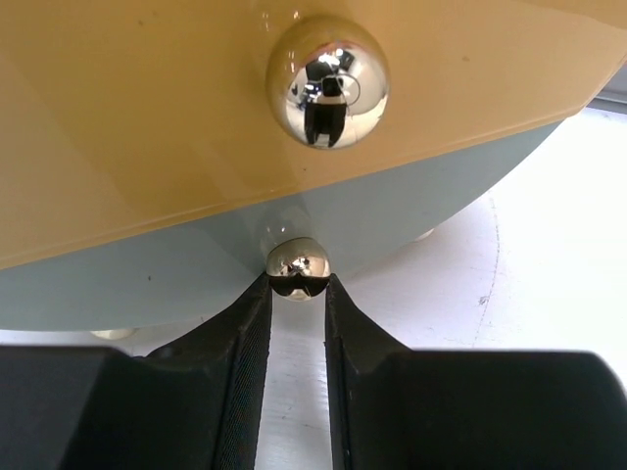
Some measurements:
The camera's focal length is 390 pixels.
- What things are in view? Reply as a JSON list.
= ["orange panel", "grey panel", "larger shiny metal knob", "smaller shiny metal knob", "black gripper fingers", "white surface"]
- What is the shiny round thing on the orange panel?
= A metal knob
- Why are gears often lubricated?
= Lubrication reduces friction and wear between the gear teeth.
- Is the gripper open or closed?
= The gripper is nearly closed, with its fingertips at the small metal knob.
